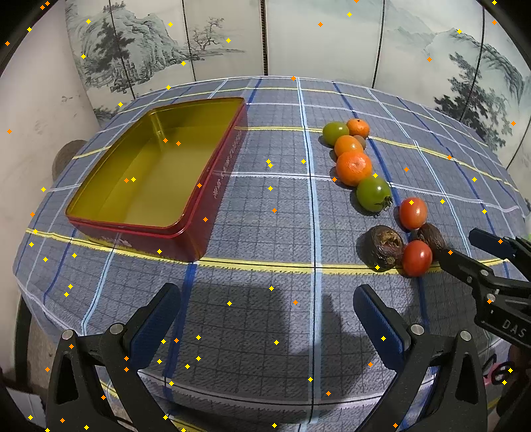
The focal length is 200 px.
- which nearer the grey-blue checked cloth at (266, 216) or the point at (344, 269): The point at (344, 269)
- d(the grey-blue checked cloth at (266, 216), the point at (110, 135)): 447 millimeters
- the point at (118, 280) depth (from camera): 156 millimeters
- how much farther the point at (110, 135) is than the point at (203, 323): 208 millimeters
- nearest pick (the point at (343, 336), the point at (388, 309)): The point at (388, 309)
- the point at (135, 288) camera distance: 152 millimeters
